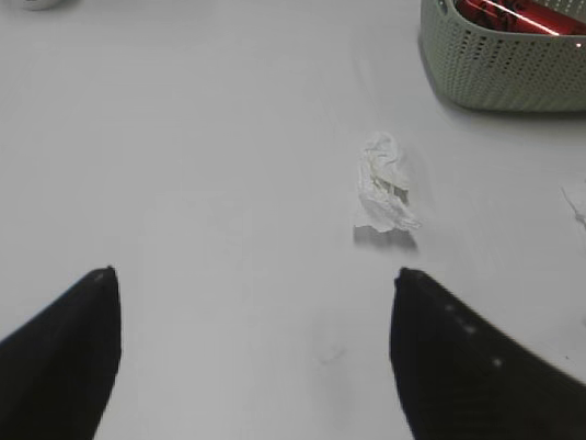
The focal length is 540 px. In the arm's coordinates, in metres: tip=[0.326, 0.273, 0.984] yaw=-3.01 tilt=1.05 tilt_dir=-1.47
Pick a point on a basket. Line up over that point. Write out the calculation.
Basket: at (506, 64)
Where the gripper would land: below the picture
Error right in the picture ~ 0.220 m
Error up in the picture ~ 0.301 m
Picture right, in the arm's axes = (cos(yaw), sin(yaw)) = (cos(-3.01), sin(-3.01)) = (-0.991, -0.131)
Picture up, in the arm's axes = (-sin(yaw), cos(yaw)) = (0.131, -0.991)
Move = error right * picture right + error up * picture up = 0.220 * (-0.991, -0.131) + 0.301 * (0.131, -0.991) = (-0.179, -0.327) m
New position = tip + move = (0.326, 0.273) + (-0.179, -0.327) = (0.147, -0.054) m
Length of the move = sqrt((-0.179)**2 + (-0.327)**2) = 0.373 m
Lined up before moving (within 0.02 m)? 0.373 >= 0.02, so no
